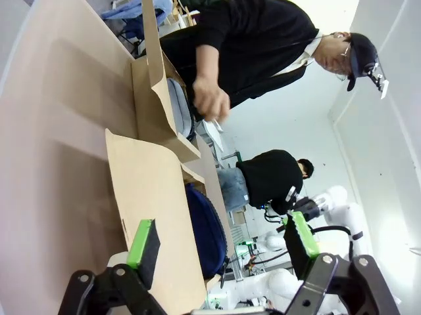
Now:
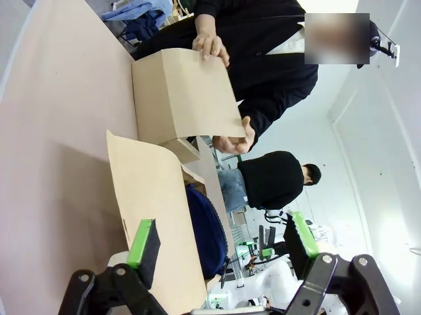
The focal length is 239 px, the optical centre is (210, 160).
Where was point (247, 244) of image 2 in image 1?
[246, 244]
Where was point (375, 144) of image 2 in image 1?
[375, 143]
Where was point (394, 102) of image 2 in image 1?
[394, 101]
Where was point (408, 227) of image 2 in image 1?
[408, 227]
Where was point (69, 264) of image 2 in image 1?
[68, 265]
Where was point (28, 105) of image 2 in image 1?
[26, 104]
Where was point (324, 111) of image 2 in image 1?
[324, 111]
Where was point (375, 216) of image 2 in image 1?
[375, 216]
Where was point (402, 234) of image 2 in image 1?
[402, 234]
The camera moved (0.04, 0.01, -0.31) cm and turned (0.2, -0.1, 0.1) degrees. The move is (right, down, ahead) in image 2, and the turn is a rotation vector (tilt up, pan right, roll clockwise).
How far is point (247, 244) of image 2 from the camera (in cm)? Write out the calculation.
In image 1: (246, 244)
Lens distortion: too large to triangulate
Depth ≈ 241.5 cm
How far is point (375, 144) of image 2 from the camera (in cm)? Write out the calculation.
In image 1: (375, 143)
Lens distortion: too large to triangulate
Depth ≈ 291.9 cm
